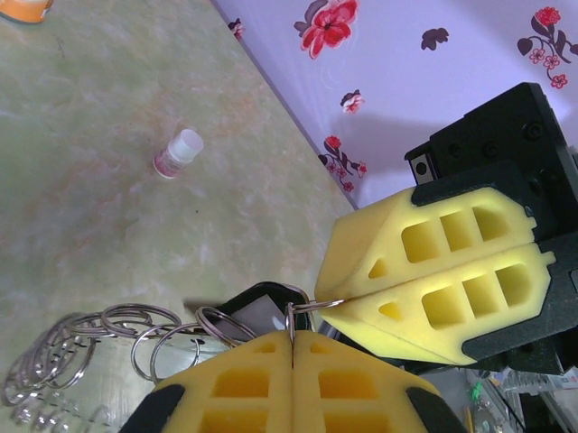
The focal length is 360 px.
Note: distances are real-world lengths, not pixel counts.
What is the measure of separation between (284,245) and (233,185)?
102mm

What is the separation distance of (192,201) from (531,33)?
55.3 centimetres

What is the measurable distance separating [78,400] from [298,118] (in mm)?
601

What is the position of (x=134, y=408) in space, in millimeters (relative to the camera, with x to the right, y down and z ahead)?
(-107, 133, 243)

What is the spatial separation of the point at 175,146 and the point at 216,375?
0.986ft

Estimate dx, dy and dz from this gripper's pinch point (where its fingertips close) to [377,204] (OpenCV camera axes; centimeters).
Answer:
(2.6, -3.3, 1.2)

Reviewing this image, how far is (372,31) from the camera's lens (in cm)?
60.5

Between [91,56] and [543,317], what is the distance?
0.430 m

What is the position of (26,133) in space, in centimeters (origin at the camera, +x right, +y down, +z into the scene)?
(-20.7, -6.6, 27.7)

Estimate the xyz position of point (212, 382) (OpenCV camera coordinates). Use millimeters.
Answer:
(-14, 31, 66)

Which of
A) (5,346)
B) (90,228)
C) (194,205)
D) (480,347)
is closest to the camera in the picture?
(480,347)

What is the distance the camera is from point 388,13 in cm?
58.6

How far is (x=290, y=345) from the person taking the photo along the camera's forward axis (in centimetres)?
8.1

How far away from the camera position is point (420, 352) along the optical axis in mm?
96

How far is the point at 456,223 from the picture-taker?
10.3cm

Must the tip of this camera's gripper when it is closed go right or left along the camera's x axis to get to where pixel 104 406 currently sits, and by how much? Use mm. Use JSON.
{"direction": "left", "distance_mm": 123}

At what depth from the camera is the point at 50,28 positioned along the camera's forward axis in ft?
1.121

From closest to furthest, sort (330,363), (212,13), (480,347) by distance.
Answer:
(330,363) → (480,347) → (212,13)

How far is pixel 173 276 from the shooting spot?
0.316m

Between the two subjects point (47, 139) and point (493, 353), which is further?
point (47, 139)

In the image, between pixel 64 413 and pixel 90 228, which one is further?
pixel 90 228

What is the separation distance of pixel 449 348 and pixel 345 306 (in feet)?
0.099

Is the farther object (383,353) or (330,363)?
(383,353)

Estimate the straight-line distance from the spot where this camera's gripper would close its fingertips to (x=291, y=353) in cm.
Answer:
1.8

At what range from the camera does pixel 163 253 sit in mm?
320

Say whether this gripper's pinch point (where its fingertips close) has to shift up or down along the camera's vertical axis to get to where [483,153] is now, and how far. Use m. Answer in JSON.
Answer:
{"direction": "up", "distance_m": 0.054}

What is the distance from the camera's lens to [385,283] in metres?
0.094
